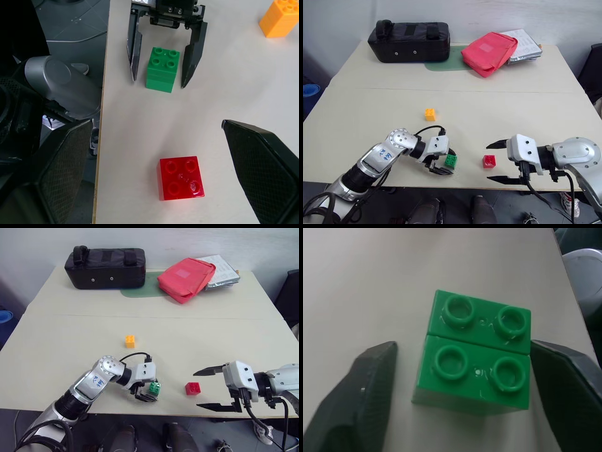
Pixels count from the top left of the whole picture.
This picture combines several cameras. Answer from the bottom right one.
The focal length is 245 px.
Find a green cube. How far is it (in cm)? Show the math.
Location: (476, 363)
Edge pixels: (419, 368), (529, 391)
Apparent span = √((529 - 419)² + (391 - 368)²) = 112 px
Actual span ≈ 3.4 cm
Depth = focal length × actual span / apparent span = 245 × 3.4 / 112 = 7.4 cm
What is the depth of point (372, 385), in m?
0.068
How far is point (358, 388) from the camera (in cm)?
6.5
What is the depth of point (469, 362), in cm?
7.9
